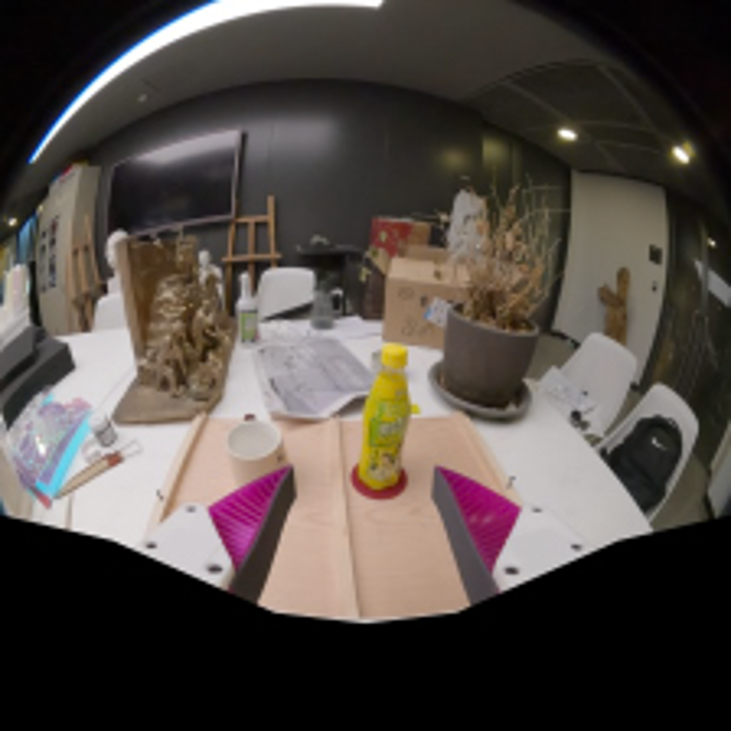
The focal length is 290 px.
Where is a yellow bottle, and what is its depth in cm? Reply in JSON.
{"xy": [386, 416], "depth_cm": 34.8}
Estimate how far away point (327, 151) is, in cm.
195.8
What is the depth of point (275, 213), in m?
2.128
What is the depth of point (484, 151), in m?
2.201
